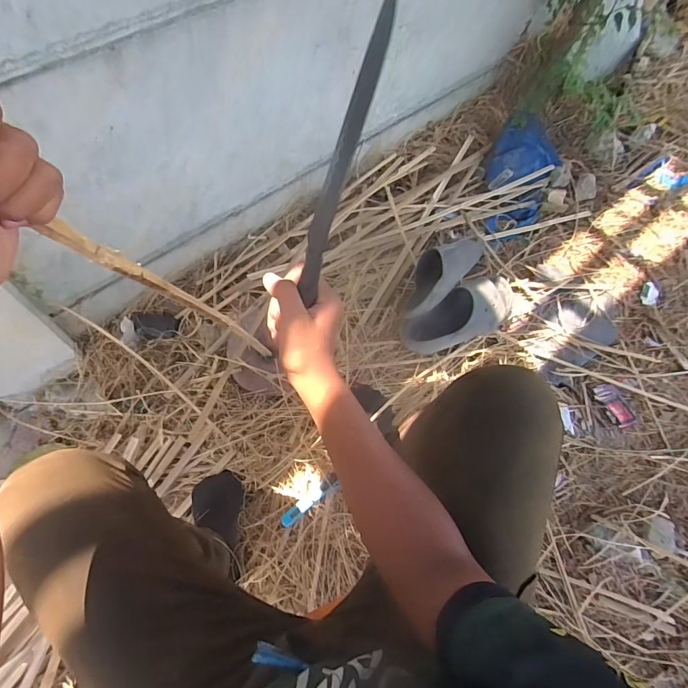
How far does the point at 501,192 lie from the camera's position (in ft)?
3.97

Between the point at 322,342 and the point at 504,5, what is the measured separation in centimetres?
120.5

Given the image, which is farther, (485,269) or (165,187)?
(485,269)

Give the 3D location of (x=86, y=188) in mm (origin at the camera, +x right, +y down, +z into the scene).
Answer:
(-455, -271, 717)

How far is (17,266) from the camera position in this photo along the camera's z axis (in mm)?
748

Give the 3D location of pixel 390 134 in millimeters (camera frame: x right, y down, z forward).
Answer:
(124, -575, 1193)

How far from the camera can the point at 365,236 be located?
1.11 m

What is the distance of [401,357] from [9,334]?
79.8 centimetres

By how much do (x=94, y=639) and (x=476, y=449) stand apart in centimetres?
40.8

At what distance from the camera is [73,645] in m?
0.33

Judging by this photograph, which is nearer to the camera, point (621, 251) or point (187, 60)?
point (187, 60)

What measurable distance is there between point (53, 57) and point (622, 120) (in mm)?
1443

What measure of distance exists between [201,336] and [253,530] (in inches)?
17.97

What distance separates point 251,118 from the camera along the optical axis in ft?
2.88

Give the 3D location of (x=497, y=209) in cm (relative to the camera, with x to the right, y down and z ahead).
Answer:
(42.2, -36.9, 119.6)

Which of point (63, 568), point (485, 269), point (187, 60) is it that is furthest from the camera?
point (485, 269)

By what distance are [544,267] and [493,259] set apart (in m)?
0.14

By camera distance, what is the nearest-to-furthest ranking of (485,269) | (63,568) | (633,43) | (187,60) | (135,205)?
(63,568) → (187,60) → (135,205) → (485,269) → (633,43)

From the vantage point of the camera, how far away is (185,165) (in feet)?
2.74

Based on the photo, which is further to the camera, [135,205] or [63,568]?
[135,205]

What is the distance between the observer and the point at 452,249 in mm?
941

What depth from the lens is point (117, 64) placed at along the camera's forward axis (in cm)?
63.6

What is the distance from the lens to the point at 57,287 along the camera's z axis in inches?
31.97
